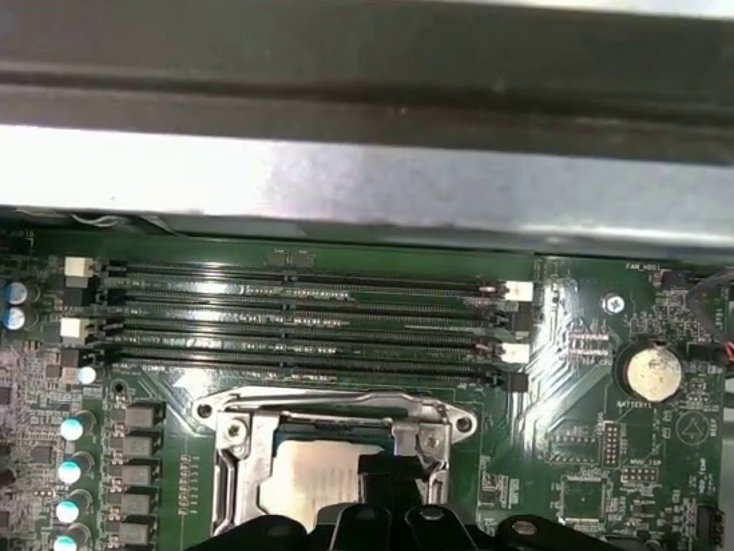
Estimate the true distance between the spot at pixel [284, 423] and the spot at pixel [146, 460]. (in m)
Best guess: 0.053 meters.
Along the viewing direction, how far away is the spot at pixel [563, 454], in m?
Approximately 0.197 meters.
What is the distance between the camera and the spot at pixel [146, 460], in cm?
I'd say 19.2 centimeters.
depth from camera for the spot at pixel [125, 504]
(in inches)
Depth: 7.3 inches.
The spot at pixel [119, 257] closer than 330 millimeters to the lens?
yes
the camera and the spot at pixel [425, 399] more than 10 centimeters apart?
yes
